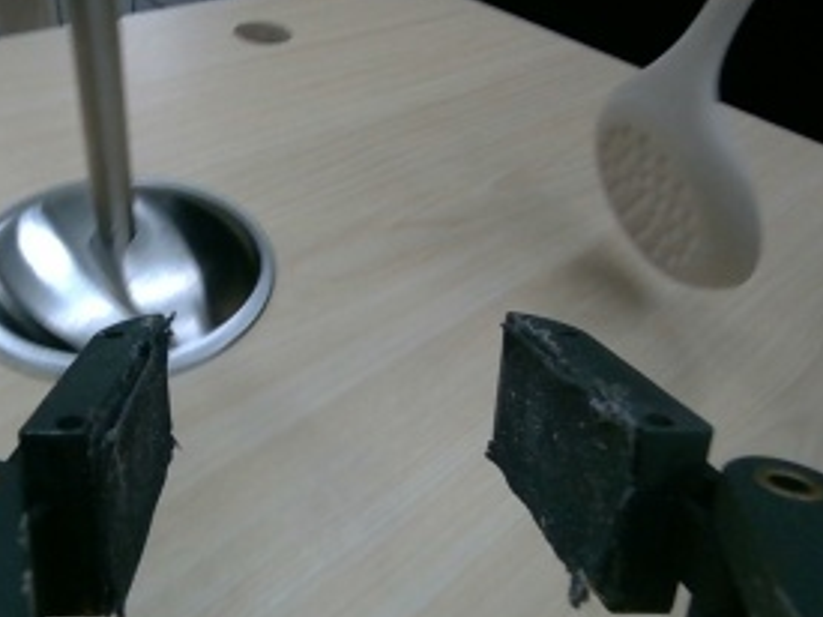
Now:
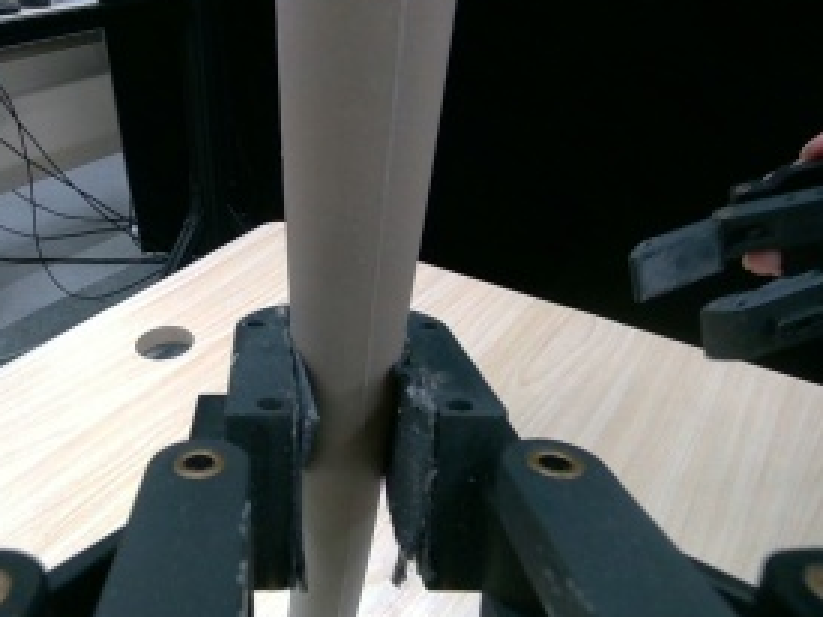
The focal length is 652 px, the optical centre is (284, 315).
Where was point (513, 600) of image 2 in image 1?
on the gripper
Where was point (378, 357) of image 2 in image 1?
moved
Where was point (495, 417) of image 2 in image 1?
on the gripper
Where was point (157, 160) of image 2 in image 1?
out of view
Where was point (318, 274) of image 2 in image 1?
moved
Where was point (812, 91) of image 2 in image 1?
out of view
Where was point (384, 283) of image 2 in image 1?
moved
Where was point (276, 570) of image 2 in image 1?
on the gripper
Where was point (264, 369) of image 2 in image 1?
on the gripper
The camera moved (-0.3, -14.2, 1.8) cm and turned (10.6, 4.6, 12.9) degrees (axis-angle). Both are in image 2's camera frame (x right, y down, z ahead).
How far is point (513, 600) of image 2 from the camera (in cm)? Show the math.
Match in image 1: it moves with the camera, so can't triangulate
Estimated depth ~ 7.2 cm
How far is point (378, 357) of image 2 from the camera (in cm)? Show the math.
Match in image 1: it moved, so can't triangulate
Estimated depth ~ 8.4 cm
